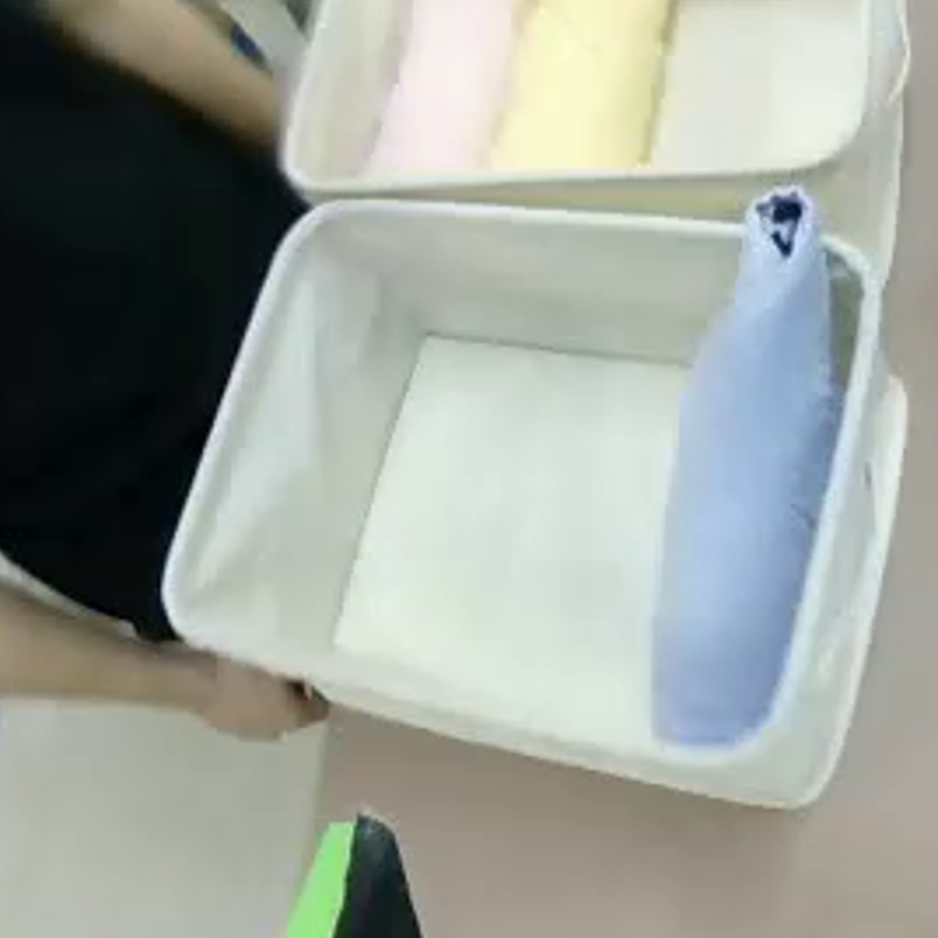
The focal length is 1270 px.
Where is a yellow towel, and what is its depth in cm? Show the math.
Location: (596, 36)
Edge pixels: (523, 38), (659, 70)
Apparent span = sqrt((659 - 523)^2 + (70 - 38)^2) = 140 px
True span ≈ 7.7 cm
Depth = focal length * true span / apparent span = 1270 * 7.7 / 140 = 69.8 cm
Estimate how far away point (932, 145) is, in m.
0.66
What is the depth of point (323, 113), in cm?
62.6
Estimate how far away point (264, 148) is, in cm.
79.9
